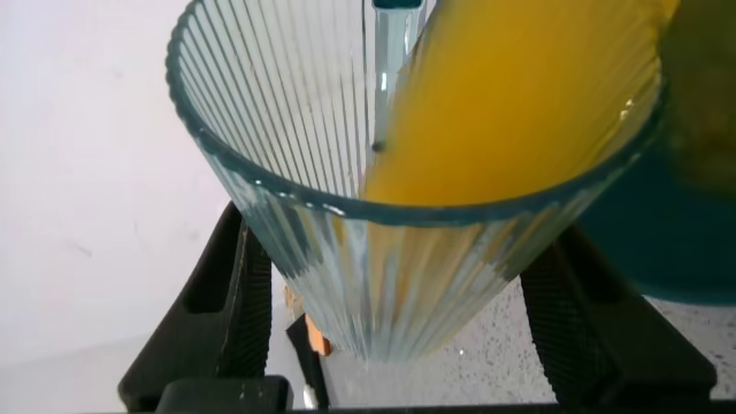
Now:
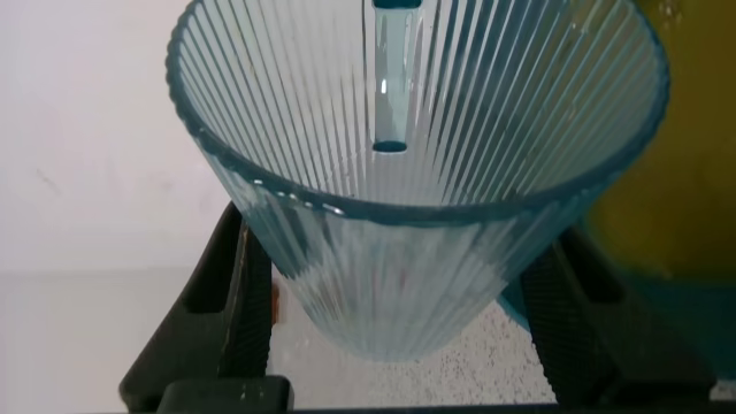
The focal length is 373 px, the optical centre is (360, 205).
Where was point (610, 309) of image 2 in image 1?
on the gripper
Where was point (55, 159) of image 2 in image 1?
[84, 227]
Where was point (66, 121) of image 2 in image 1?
[85, 186]
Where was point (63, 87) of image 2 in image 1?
[75, 152]
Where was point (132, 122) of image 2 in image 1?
[147, 173]
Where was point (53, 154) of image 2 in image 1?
[80, 222]
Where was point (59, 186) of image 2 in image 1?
[93, 254]
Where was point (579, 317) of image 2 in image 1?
on the gripper
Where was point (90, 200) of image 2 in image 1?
[125, 262]
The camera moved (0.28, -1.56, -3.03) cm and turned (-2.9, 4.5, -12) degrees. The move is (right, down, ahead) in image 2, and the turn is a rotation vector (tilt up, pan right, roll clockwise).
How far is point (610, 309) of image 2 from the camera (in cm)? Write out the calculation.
Same point in image 1: it moves with the camera, so can't triangulate
Estimated depth ≈ 7.5 cm
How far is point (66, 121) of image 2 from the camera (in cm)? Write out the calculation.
Same point in image 1: (85, 186)
Lens distortion: small
Without the rotation = (85, 186) rotated by (2.9, -4.5, 12) degrees = (48, 101)
Parallax in y = 101 − 121 = -20 px
Pixels from centre = 101 − 205 = -104 px
Depth = (focal length × move down − pixels from centre × move ahead) / parallax = (373 × (-1.56) − (-104) × (-3.03)) / (-20) = (-581.88 − 315.12) / (-20) = -897 / (-20) = 44.9 cm
